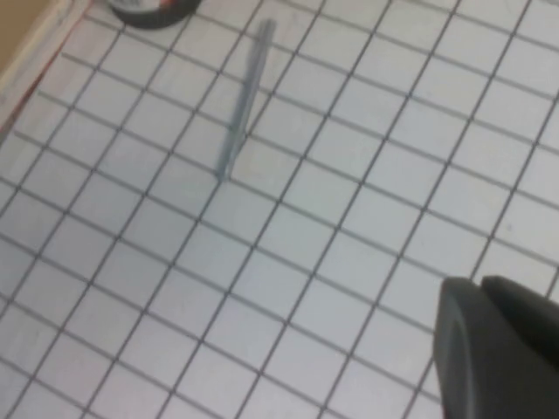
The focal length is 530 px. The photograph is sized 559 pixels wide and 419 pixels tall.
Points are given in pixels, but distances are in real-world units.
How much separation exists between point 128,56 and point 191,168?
0.115m

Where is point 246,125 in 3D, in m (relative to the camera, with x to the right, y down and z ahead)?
(-0.020, -0.070, 0.410)

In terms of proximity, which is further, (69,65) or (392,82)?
(69,65)

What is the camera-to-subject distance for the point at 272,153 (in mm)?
401

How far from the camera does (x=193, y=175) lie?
0.404m

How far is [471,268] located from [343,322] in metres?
0.094

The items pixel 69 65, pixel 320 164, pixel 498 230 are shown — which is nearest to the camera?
pixel 498 230

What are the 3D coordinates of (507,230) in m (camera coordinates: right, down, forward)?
(0.161, 0.010, 0.366)

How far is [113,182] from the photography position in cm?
41.2

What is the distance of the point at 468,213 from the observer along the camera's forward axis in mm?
372

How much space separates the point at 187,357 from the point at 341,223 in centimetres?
14.5

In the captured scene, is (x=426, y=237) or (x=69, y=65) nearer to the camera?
(x=426, y=237)

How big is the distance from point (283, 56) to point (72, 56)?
6.99 inches

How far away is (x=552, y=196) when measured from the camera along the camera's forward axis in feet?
1.205

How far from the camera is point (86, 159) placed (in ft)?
1.378

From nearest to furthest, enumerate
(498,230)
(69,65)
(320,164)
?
(498,230) → (320,164) → (69,65)

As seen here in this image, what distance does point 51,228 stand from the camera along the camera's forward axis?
410 mm

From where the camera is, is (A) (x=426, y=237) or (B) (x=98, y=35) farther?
(B) (x=98, y=35)

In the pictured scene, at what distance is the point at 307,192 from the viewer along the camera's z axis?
39.1cm

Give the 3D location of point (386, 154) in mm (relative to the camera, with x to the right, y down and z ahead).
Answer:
(84, -45, 391)

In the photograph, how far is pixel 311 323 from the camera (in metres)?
0.365

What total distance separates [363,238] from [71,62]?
0.283 meters

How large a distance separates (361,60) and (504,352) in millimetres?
361
